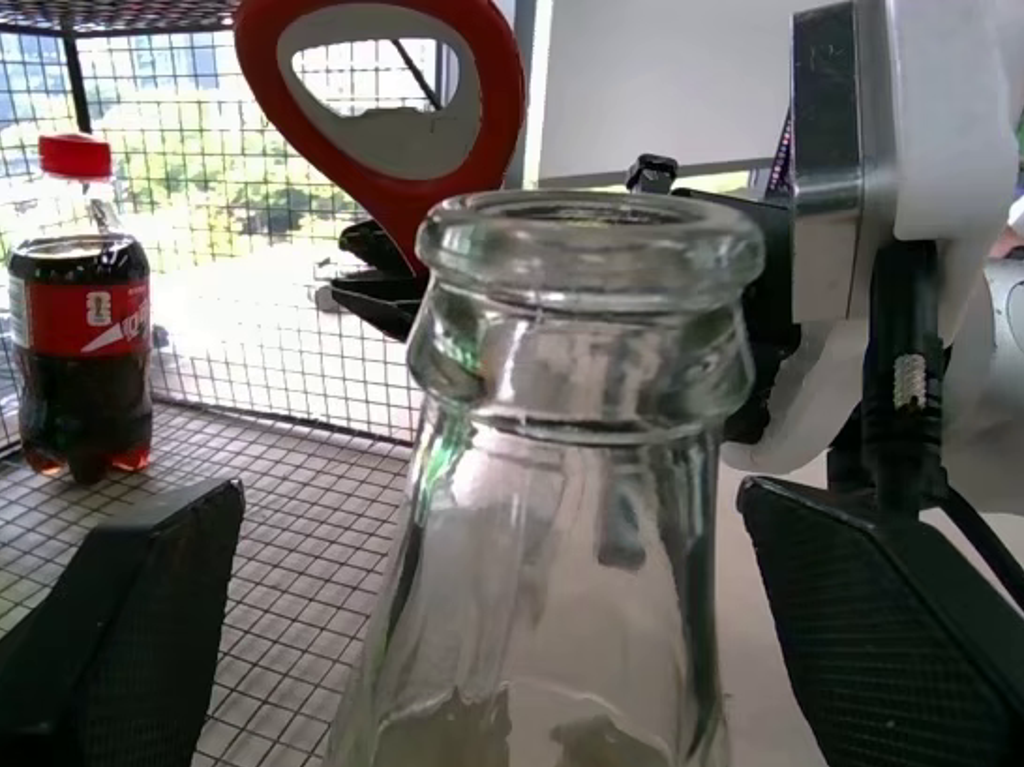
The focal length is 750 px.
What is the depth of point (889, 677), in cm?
6.7
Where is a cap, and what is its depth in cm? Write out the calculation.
Location: (66, 154)
Edges: (40, 155), (109, 155)
Size in pixels = 109 - 40 = 69 px
Physical size ≈ 2.8 cm
Depth = focal length · physical size / size in pixels = 750 · 2.8 / 69 = 30.4 cm
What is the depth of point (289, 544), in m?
0.32
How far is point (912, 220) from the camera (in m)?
0.10
